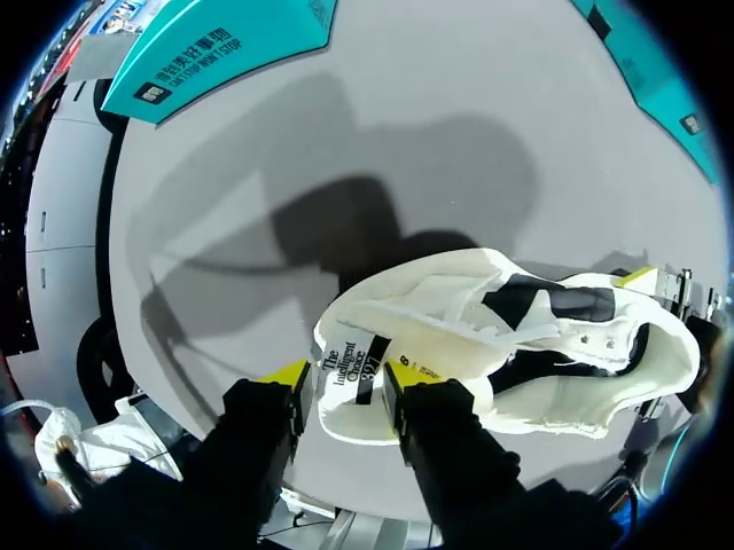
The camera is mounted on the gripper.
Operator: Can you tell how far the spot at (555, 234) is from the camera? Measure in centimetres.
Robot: 14.6 cm
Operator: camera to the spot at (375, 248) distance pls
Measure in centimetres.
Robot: 18.9 cm
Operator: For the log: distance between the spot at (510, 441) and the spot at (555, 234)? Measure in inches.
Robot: 8.2 in
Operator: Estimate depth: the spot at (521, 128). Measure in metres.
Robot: 0.142 m
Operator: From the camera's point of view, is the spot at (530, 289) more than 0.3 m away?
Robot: no
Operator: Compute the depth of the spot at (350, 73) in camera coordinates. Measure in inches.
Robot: 6.9 in
